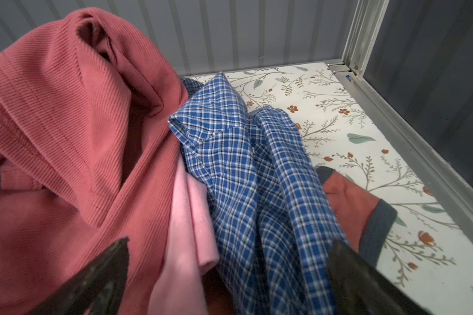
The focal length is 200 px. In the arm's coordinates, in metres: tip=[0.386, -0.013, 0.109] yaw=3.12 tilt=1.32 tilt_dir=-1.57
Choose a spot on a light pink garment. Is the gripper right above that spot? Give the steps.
Light pink garment: at (192, 256)
Where the gripper would land: (231, 270)
Error right in the picture ≈ -0.021 m
Error up in the picture ≈ 0.004 m
Picture right, in the arm's axes = (cos(yaw), sin(yaw)) = (cos(3.12), sin(3.12)) = (-1.000, 0.022)
Picture up, in the arm's axes = (-sin(yaw), cos(yaw)) = (-0.022, -1.000)
Move = error right × picture right + error up × picture up = -0.021 × (-1.000, 0.022) + 0.004 × (-0.022, -1.000) = (0.021, -0.004) m
Target = tip + move = (0.386, -0.013) + (0.021, -0.004) = (0.407, -0.017) m
Length of the move = √(0.021² + (-0.004)²) = 0.021 m
Lined up (within 0.02 m)? 0.021 ≥ 0.02, so no
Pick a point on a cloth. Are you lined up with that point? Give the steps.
Cloth: at (276, 227)
Where the gripper would land: (231, 270)
Error right in the picture ≈ 0.028 m
Error up in the picture ≈ 0.021 m
Picture right, in the arm's axes = (cos(yaw), sin(yaw)) = (cos(3.12), sin(3.12)) = (-1.000, 0.022)
Picture up, in the arm's axes = (-sin(yaw), cos(yaw)) = (-0.022, -1.000)
Move = error right × picture right + error up × picture up = 0.028 × (-1.000, 0.022) + 0.021 × (-0.022, -1.000) = (-0.028, -0.020) m
Target = tip + move = (0.386, -0.013) + (-0.028, -0.020) = (0.358, -0.033) m
Length of the move = √((-0.028)² + (-0.020)²) = 0.034 m
Lined up (within 0.02 m)? 0.034 ≥ 0.02, so no
